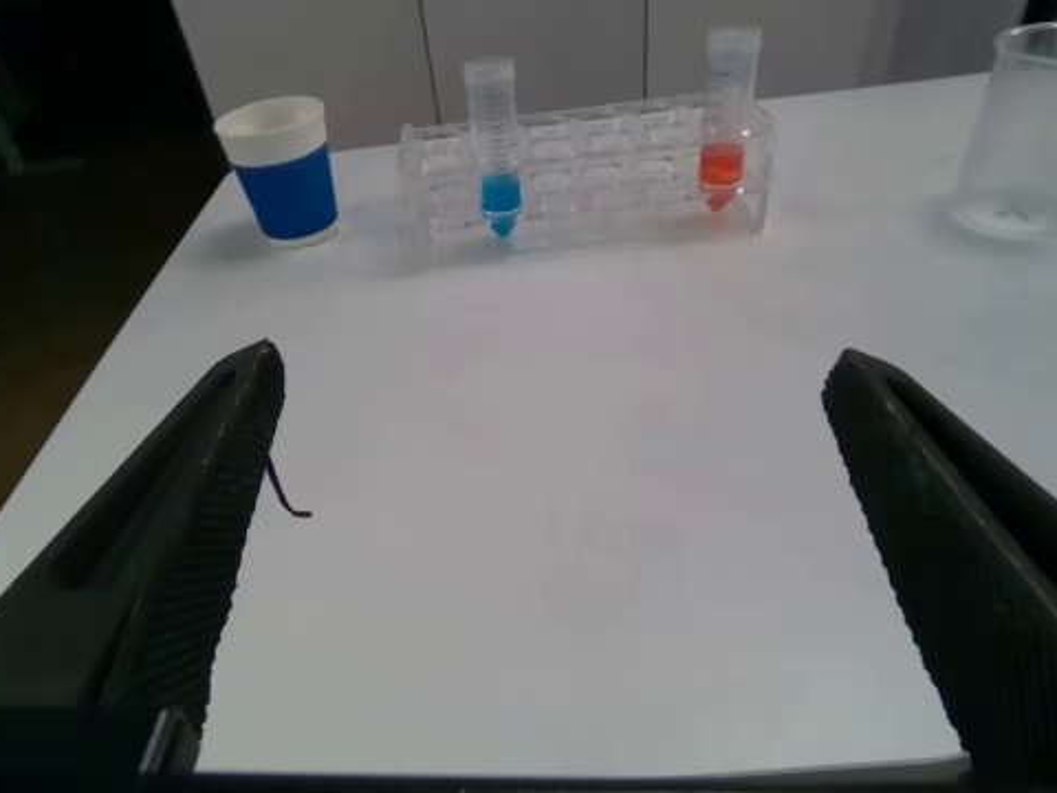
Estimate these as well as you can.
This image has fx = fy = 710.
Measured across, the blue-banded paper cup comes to 0.061 m.
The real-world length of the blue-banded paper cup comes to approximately 0.108 m.
